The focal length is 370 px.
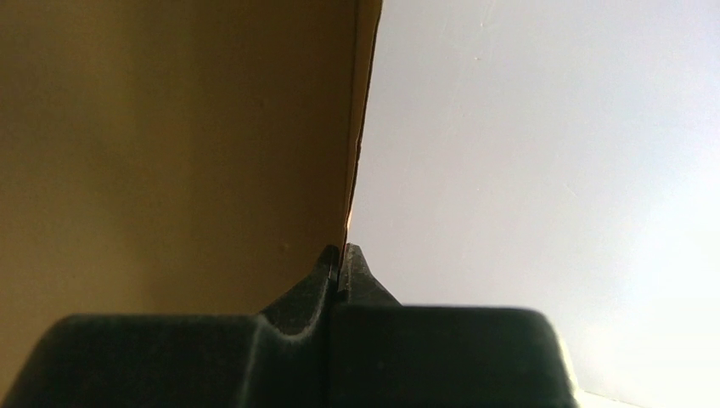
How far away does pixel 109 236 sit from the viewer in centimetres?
16.8

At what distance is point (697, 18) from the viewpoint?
438 mm

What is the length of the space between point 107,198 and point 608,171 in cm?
61.9

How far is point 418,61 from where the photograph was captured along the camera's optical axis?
49.5 centimetres

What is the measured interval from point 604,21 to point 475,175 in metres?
0.251

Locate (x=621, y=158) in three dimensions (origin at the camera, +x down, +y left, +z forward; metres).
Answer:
(-0.072, -0.382, 0.533)

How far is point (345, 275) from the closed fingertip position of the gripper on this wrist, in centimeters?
4.6

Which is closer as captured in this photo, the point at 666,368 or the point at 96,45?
the point at 96,45

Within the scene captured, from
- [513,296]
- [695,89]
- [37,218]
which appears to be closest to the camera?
[37,218]

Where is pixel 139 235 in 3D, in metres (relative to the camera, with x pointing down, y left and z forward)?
(0.012, 0.101, 0.167)

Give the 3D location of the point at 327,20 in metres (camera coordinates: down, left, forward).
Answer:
(-0.072, 0.013, 0.142)

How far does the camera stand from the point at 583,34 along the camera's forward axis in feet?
1.500

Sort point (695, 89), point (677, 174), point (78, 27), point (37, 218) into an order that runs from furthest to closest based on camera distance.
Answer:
point (677, 174)
point (695, 89)
point (37, 218)
point (78, 27)

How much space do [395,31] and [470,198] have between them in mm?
278

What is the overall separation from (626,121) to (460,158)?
8.99 inches

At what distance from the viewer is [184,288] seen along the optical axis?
0.174m

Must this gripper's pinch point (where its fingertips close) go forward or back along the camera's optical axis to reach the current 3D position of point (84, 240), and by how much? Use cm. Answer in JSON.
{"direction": "forward", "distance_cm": 1.9}

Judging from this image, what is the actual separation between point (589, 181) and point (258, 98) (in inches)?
22.21

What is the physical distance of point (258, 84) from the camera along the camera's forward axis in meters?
0.149

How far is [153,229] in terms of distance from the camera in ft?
0.545

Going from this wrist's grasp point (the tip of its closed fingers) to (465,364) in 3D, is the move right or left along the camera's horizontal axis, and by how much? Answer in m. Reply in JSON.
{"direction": "right", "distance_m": 0.017}

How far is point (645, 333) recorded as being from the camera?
0.708 meters

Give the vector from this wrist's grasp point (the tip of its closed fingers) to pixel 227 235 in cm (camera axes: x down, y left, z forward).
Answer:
(-0.5, 5.3, 1.8)

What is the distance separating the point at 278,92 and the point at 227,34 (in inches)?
1.13

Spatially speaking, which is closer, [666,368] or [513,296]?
[513,296]

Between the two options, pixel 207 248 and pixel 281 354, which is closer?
pixel 281 354

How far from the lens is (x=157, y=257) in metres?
0.170
